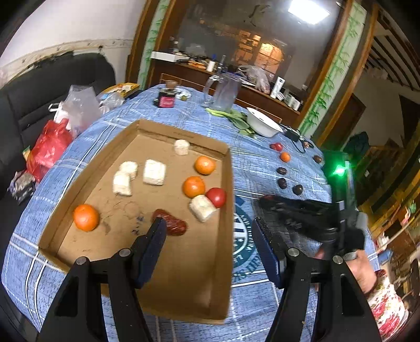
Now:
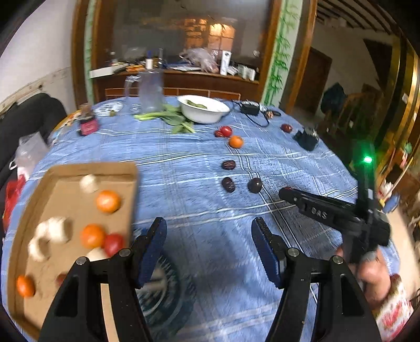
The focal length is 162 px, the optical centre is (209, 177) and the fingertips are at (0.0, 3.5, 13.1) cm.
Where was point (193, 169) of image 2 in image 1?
[259, 165]
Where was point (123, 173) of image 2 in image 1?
[215, 150]
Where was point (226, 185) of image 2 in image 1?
[281, 183]
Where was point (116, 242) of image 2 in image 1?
[221, 195]
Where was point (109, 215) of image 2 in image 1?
[202, 176]
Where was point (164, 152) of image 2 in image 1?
[237, 146]
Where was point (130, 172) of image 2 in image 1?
[222, 151]
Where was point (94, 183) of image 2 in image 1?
[187, 148]
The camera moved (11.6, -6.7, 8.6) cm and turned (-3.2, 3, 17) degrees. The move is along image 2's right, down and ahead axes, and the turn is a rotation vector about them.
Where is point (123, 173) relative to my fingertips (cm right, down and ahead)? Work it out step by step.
In image 1: (215, 150)
Lens distortion: too large to triangulate
Depth by eye: about 23.8 cm
Right of the camera: about -14.1 cm
Down from the camera: about -0.7 cm
Offset = (right, down, depth) - fingertips = (-14.1, -0.7, 23.8) - (0.0, 3.5, 13.1) = (-14.1, -4.2, 10.7) cm
Between the fingers? no
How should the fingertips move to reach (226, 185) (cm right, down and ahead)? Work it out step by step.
In image 1: (281, 183)
Lens distortion: too large to triangulate
Depth by eye: about 26.8 cm
Right of the camera = (x - centre x) * depth / focal length = (226 - 209) * 26.8 / 162 = 2.8 cm
Down from the camera = (y - centre y) * depth / focal length = (185 - 177) * 26.8 / 162 = 1.3 cm
Offset = (right, down, depth) - fingertips = (2.8, 1.3, 26.8) - (0.0, 3.5, 13.1) = (2.8, -2.2, 13.7) cm
Between the fingers? no
